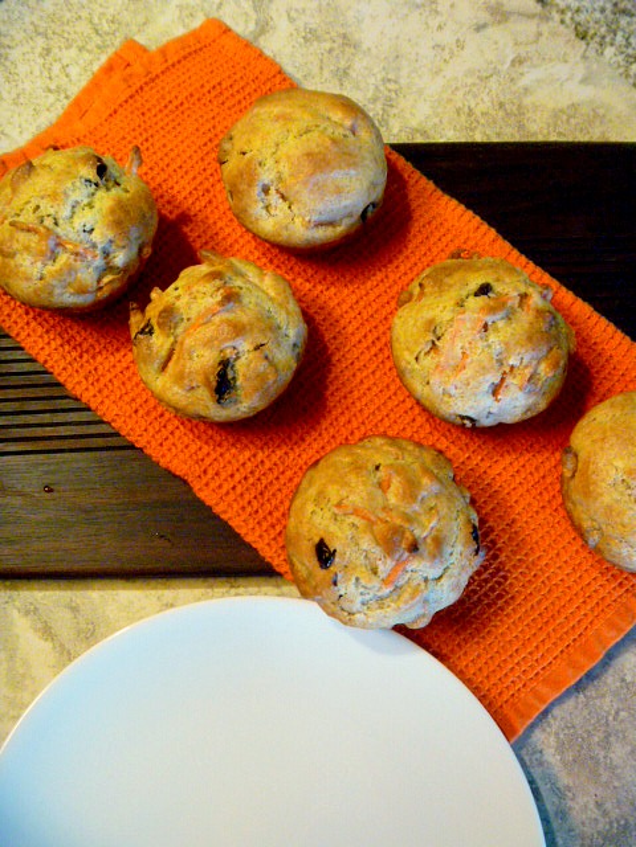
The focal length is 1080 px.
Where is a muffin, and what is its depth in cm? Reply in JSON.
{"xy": [383, 534], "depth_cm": 39.6}
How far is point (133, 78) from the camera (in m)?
0.469
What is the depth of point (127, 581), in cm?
46.2
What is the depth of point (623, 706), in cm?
46.4
